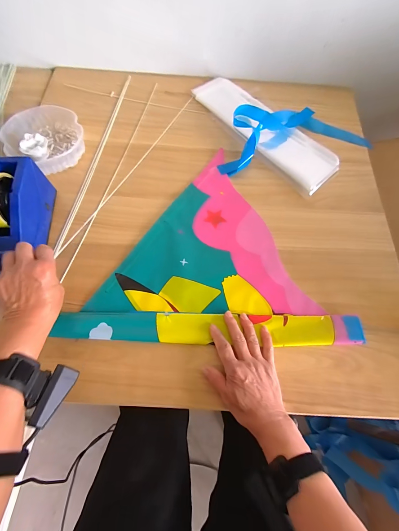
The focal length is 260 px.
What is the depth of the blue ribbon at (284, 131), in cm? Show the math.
Opposite edges: (218, 170), (367, 140)
Actual size ~ 33.1 cm
Size in pixels = sqrt((367 - 218)**2 + (170 - 140)**2) = 152 px
Depth = focal length * actual size / size in pixels = 260 * 33.1 / 152 = 56.6 cm
